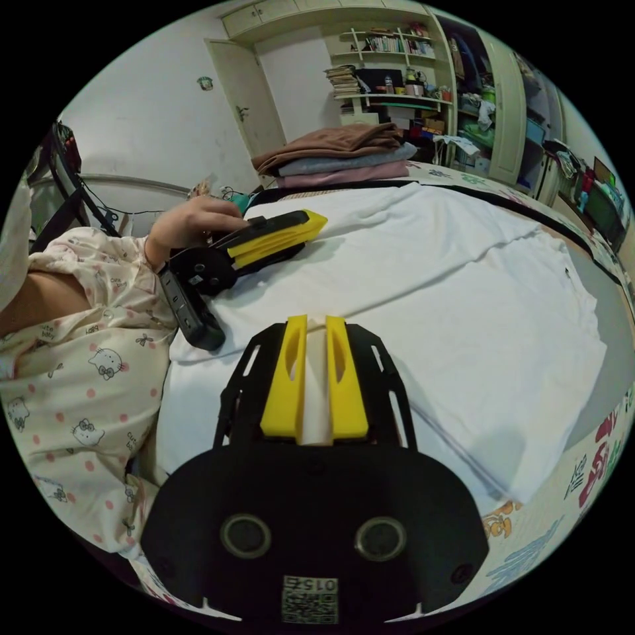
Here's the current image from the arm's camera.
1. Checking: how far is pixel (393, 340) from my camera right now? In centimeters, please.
It's roughly 25.7cm from the lens.
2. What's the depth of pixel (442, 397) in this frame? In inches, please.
The camera is 7.8in from pixel (442, 397).
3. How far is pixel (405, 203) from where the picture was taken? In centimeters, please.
The depth is 44.7cm.
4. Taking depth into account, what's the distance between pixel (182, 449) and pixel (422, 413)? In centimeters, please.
Straight line: 36.7cm.
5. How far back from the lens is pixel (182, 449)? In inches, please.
It's about 8.6in away.
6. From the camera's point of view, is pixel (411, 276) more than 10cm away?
yes
